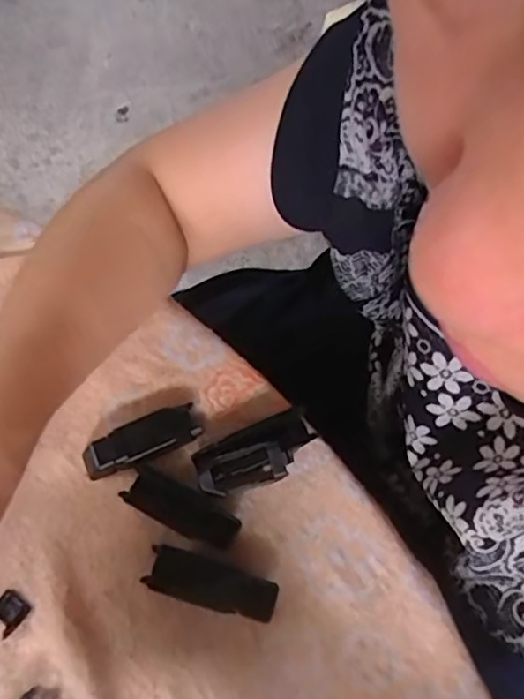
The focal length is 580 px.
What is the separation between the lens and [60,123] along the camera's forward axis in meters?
1.42

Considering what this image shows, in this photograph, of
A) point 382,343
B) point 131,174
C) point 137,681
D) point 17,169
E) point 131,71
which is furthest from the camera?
point 131,71

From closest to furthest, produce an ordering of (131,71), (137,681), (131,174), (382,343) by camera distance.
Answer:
(137,681)
(131,174)
(382,343)
(131,71)

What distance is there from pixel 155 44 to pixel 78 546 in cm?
154.6

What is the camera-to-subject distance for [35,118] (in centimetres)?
140.3

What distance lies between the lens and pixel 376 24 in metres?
0.26

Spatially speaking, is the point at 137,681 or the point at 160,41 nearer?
the point at 137,681

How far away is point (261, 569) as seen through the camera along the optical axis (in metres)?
0.30

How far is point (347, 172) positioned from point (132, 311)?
0.14m

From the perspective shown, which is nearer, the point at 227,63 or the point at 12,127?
the point at 12,127

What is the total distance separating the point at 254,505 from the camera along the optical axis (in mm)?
316

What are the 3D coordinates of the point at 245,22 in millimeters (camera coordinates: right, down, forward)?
(-46, -920, 1650)

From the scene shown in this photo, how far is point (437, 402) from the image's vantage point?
1.058 ft

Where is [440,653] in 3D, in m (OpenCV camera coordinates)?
(0.087, 0.148, 0.282)

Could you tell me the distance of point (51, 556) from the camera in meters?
0.31

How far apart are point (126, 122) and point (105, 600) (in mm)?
1393

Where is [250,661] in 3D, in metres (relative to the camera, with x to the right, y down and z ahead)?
(-0.006, 0.154, 0.285)

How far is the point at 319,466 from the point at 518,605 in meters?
0.12

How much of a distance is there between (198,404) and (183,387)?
15 millimetres

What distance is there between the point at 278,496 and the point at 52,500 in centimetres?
12.6

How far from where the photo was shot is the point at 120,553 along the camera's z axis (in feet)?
1.01

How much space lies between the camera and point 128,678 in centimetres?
28.3

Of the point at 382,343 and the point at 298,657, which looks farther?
the point at 382,343
